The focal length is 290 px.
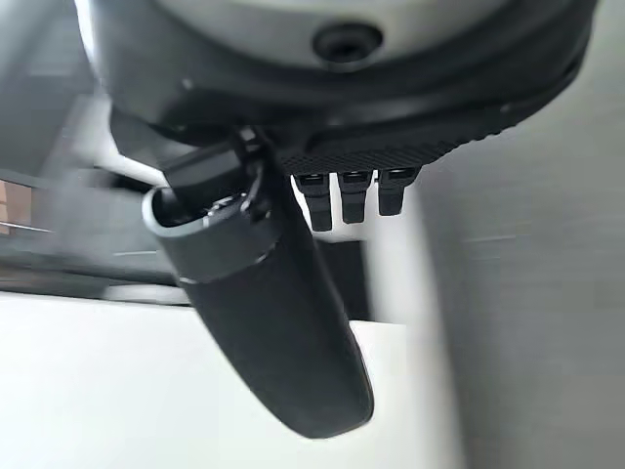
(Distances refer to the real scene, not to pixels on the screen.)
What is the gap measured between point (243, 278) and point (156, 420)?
33.5 centimetres

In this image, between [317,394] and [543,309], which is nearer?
[317,394]

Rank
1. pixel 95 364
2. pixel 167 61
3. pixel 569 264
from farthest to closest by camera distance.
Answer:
pixel 569 264 → pixel 95 364 → pixel 167 61

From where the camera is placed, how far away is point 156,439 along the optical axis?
0.300 m

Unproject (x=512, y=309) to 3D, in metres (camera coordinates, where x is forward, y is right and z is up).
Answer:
(0.462, 0.312, -0.103)

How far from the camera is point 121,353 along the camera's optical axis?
30.8 cm

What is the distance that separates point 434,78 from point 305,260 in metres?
0.042

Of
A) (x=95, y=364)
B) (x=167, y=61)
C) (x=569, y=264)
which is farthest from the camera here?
(x=569, y=264)

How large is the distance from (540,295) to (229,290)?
52.4 cm

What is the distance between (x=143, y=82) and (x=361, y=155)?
0.156 feet

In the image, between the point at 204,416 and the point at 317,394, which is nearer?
the point at 317,394

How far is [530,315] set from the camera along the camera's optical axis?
1.455ft

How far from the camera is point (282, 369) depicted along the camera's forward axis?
0.246 feet

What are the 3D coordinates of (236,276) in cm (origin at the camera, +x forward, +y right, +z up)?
(6.2, -1.6, -0.7)

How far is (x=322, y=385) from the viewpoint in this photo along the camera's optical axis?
0.079m

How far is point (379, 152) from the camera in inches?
2.88

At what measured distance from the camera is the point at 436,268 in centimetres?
56.6

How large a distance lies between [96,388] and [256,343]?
1.018 ft

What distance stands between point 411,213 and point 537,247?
235mm

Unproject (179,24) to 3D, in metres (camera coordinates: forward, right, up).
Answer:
(0.041, -0.018, 0.030)

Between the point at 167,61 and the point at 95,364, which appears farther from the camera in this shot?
the point at 95,364

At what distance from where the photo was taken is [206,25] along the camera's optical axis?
4.1cm

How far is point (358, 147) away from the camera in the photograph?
0.200 feet
